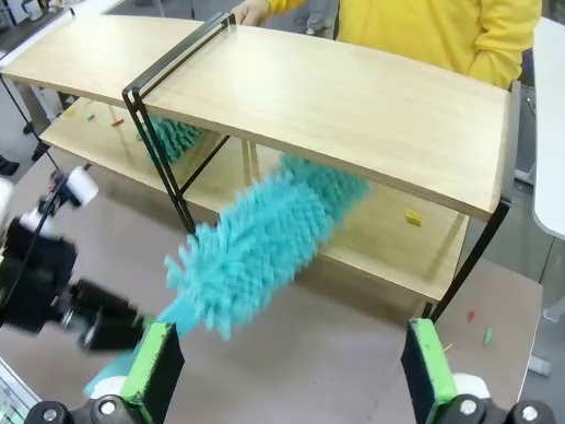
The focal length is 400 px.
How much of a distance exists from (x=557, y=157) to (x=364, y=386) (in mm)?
714

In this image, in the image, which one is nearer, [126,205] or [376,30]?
[376,30]

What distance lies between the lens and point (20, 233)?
0.26 metres

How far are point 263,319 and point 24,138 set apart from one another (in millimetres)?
2521

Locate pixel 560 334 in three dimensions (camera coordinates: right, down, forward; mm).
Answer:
(1156, 496, 1293)

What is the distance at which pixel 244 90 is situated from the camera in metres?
0.43

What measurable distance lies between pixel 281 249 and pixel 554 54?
1.32m

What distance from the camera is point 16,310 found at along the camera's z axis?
0.25 meters

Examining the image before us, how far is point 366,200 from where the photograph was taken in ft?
1.80

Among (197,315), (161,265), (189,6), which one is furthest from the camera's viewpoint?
(189,6)

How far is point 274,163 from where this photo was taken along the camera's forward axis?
61.0 centimetres

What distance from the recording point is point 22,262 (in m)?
0.25

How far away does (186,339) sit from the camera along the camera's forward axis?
24.04 inches

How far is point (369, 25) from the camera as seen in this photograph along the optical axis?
0.65 m

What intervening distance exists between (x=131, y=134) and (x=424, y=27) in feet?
1.80

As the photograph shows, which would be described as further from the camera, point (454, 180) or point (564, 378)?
point (564, 378)

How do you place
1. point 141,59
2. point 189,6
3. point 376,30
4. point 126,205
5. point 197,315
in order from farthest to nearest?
1. point 189,6
2. point 126,205
3. point 376,30
4. point 141,59
5. point 197,315

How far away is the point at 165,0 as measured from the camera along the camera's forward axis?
3172mm

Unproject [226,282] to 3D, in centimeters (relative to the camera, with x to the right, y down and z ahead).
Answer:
(-5.4, 6.8, 37.3)

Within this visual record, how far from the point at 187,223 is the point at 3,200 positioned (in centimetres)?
40.3

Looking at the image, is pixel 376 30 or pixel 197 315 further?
pixel 376 30

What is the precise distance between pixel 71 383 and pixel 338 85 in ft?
2.05

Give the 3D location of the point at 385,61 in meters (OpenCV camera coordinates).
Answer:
(0.126, -0.185, 0.449)
